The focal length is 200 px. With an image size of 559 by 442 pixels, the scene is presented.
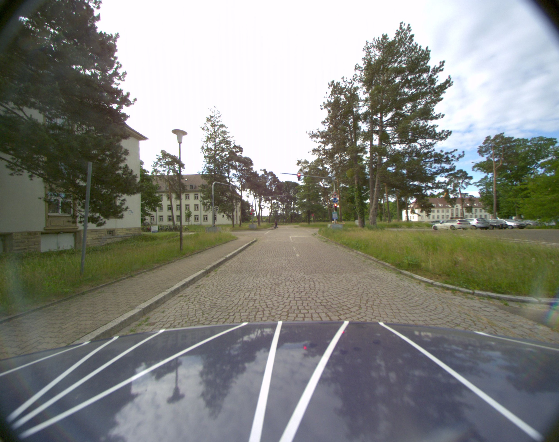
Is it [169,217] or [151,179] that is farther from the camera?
[169,217]

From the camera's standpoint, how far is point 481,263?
5.73 meters

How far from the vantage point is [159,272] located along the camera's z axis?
6.39 meters

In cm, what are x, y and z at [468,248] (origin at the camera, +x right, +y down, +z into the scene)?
(703, 93, 733)

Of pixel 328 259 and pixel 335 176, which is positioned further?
pixel 335 176

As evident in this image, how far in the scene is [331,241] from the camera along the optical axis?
15345mm

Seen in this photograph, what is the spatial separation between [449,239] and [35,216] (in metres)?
24.8

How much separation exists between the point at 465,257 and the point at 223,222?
205 feet

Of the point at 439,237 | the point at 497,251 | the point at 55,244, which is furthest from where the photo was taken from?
the point at 55,244

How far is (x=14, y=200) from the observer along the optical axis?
12.7 meters

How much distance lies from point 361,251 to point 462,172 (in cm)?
9671

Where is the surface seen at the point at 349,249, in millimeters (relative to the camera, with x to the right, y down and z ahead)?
(3904, 1490, 11177)

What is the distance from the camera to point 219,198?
35636 mm

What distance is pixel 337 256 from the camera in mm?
9325

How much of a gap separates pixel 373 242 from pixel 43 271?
11449mm

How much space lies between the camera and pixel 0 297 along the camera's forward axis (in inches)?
134

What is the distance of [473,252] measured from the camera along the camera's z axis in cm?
654

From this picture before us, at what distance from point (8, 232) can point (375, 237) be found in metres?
21.9

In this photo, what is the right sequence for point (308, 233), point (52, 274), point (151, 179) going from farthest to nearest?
point (151, 179) > point (308, 233) > point (52, 274)

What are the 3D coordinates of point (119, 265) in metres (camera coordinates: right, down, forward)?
(-5.00, 1.32, 6.10)

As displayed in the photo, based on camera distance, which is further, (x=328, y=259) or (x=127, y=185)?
(x=127, y=185)

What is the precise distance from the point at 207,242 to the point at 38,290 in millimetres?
8982

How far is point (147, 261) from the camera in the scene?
693 centimetres
